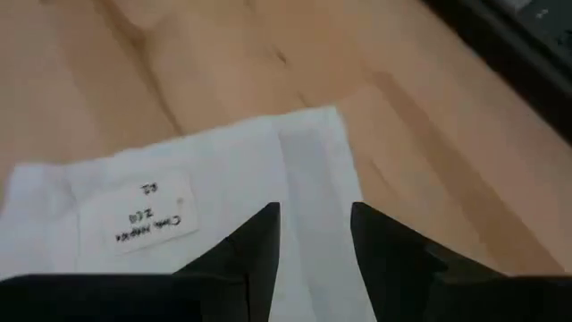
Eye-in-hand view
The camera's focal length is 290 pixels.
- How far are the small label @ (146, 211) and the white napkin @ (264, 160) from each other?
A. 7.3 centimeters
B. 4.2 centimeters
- A. 7.3 centimeters
